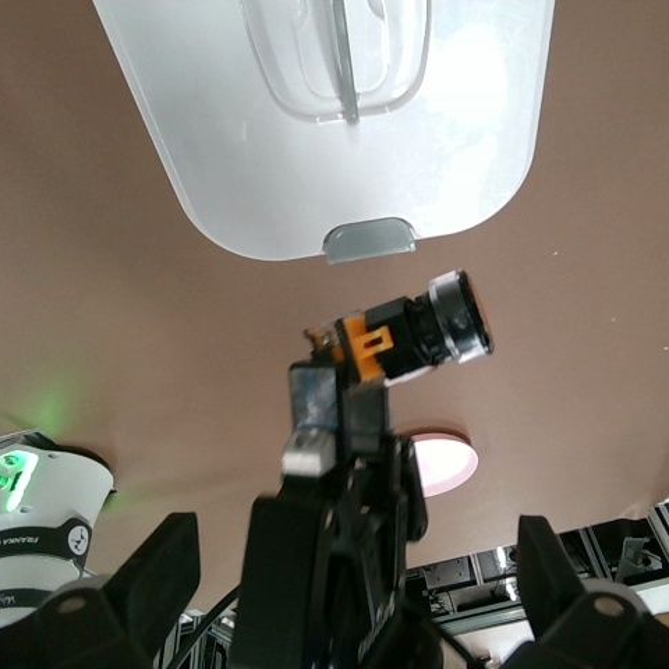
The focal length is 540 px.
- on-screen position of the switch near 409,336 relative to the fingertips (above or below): above
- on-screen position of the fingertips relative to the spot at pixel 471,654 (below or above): above
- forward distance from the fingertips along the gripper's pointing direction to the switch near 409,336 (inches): 3.5
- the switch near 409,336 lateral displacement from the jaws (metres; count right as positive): +0.018
